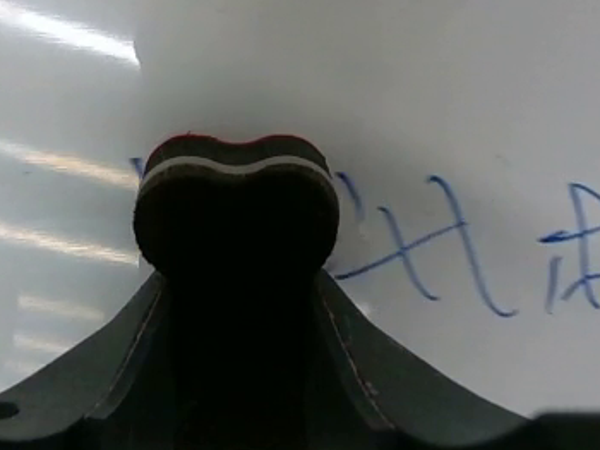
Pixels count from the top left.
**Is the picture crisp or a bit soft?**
It is a bit soft and grainy, with the dark object in the middle showing little detail.

**Say which is nearer to the lens: point (x=540, y=385) or point (x=434, y=50).**
point (x=434, y=50)

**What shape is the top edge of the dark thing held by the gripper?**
It is wavy, with two rounded bumps and a shallow dip between them.

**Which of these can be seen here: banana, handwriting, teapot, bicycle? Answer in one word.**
Handwriting

**Check whether the distance from the camera to point (x=237, y=78) is below 7.3cm.**
no

**Please report the distance between the lens and the black eraser seen at (x=232, y=217).**
about 12.9cm

**Can you tell how far point (x=523, y=179) is from the camera?**
about 15.0cm

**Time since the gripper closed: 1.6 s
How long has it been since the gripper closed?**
It has been 1.6 s since the gripper closed.

